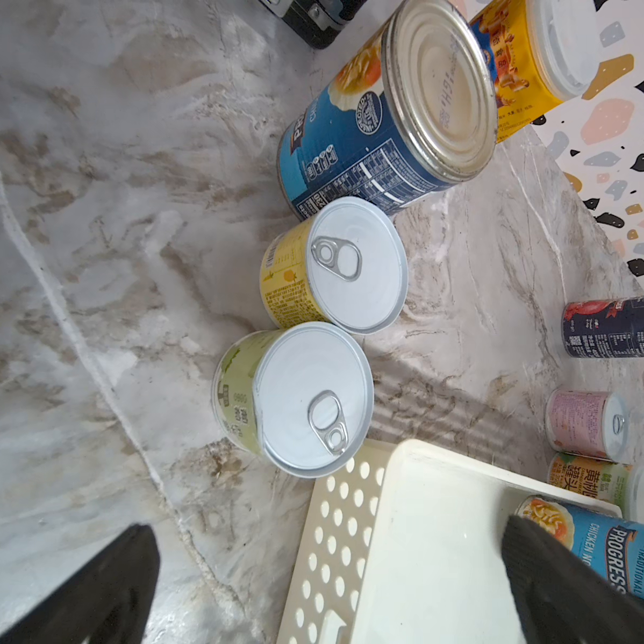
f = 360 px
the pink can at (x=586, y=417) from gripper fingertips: 43.5 cm
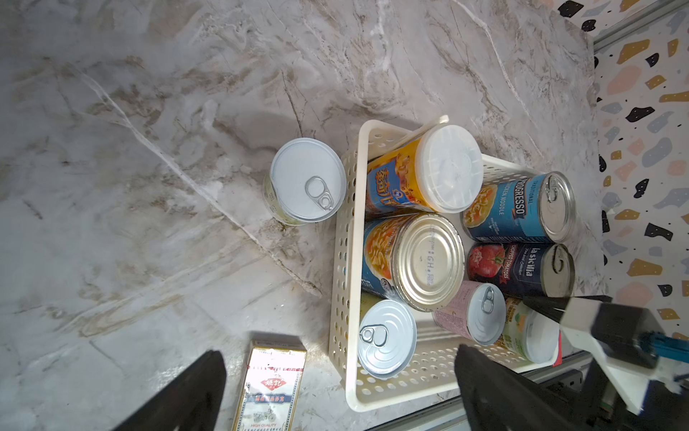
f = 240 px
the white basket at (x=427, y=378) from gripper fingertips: 22.4 cm
